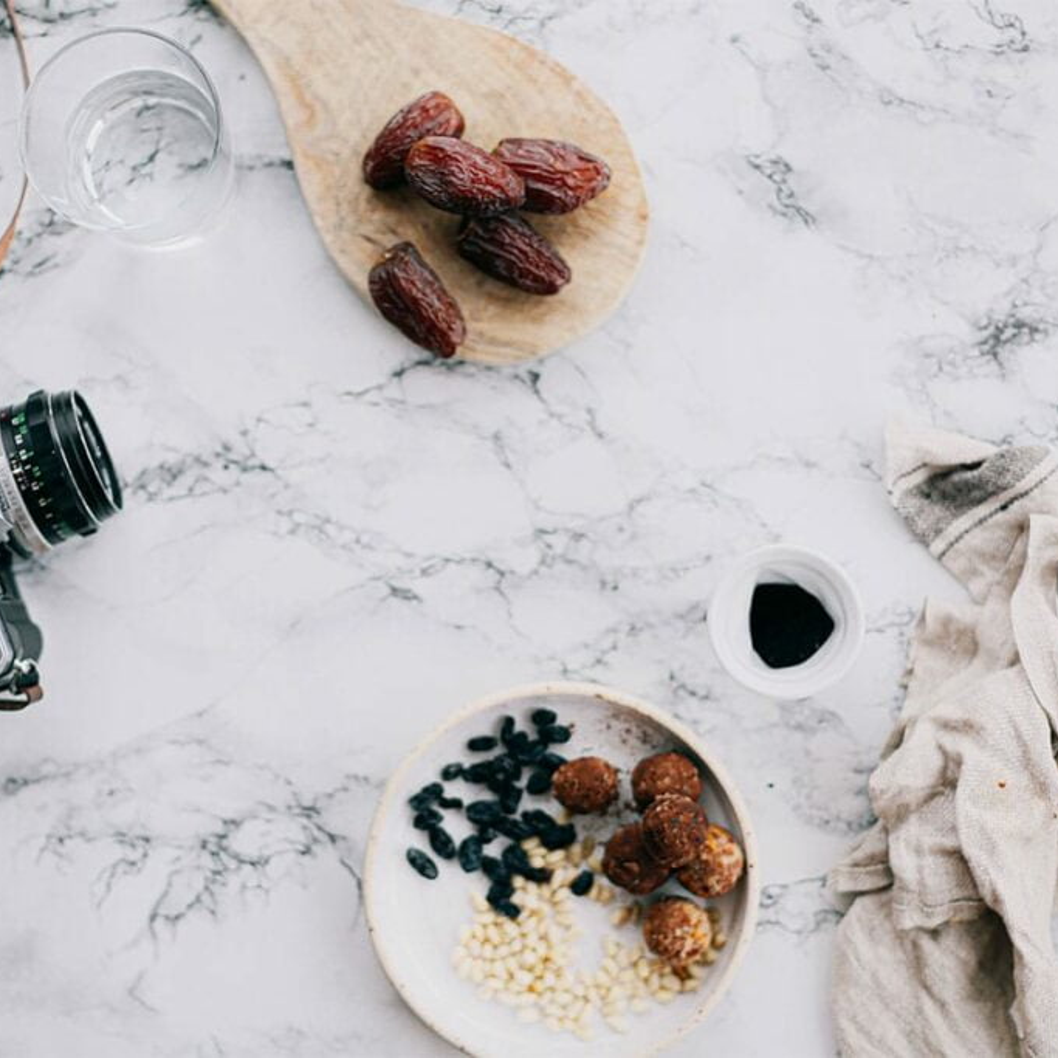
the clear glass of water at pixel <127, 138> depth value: 74 centimetres
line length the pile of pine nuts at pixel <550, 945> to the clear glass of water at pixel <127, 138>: 39 centimetres
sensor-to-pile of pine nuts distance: 73 centimetres
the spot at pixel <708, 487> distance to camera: 74 centimetres
